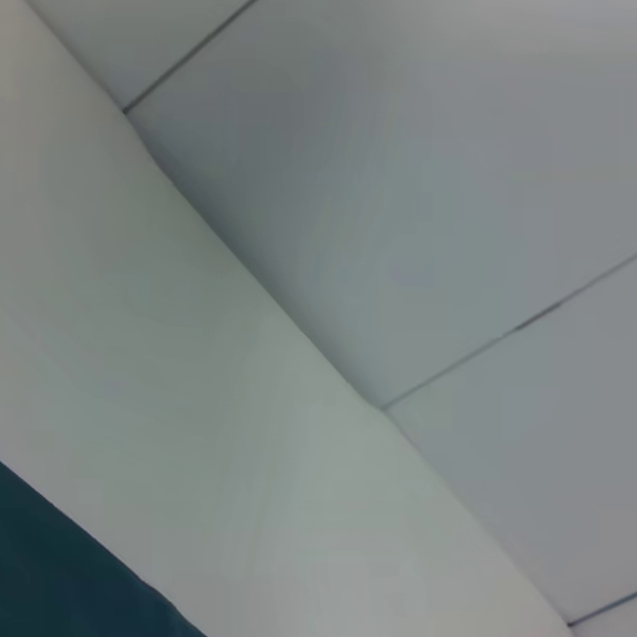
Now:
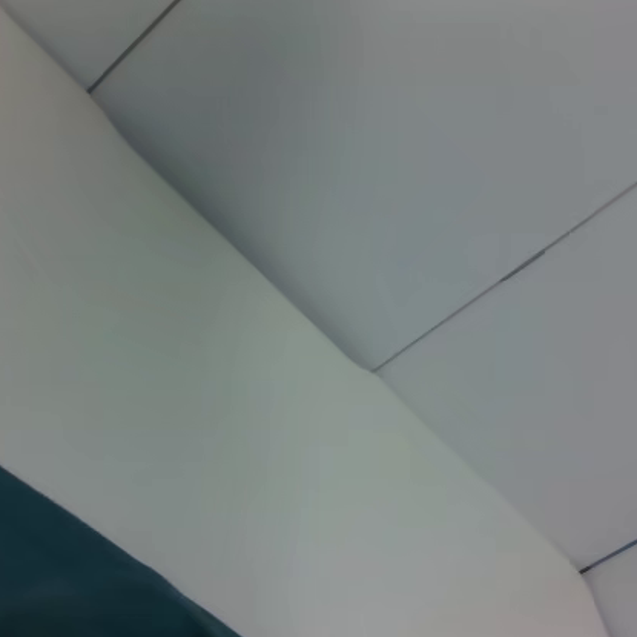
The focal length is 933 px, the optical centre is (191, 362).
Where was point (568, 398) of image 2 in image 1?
[571, 451]
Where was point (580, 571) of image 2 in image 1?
[569, 625]
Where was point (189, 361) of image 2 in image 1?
[205, 386]
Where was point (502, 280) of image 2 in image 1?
[515, 329]
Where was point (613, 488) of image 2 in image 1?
[607, 544]
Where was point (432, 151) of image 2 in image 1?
[457, 197]
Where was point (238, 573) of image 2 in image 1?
[242, 603]
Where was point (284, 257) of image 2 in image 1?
[302, 289]
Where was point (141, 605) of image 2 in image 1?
[150, 629]
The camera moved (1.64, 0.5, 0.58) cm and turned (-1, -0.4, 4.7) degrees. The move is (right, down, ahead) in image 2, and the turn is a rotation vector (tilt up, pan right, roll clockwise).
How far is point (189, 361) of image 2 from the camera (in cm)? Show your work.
In image 1: (205, 386)
Lens distortion: small
Corrected for the turn = (205, 386) rotated by (1, 0.4, -4.7) degrees = (213, 368)
Disparity in x = 213 - 189 = 24 px
Pixels from centre = 213 - 191 = 22 px
Depth = (focal length * move right - pixels from centre * move ahead) / disparity = (933 * 1.64 - 22 * 0.58) / 24 = (1530.12 - 12.76) / 24 = 1517.36 / 24 = 63.2 cm
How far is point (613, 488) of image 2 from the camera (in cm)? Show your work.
In image 1: (607, 544)
Lens distortion: small
Corrected for the turn = (607, 544) rotated by (1, 0.4, -4.7) degrees = (626, 493)
Disparity in x = 626 - 613 = 13 px
Pixels from centre = 626 - 191 = 435 px
Depth = (focal length * move right - pixels from centre * move ahead) / disparity = (933 * 1.64 - 435 * 0.58) / 13 = (1530.12 - 252.3) / 13 = 1277.82 / 13 = 98.3 cm
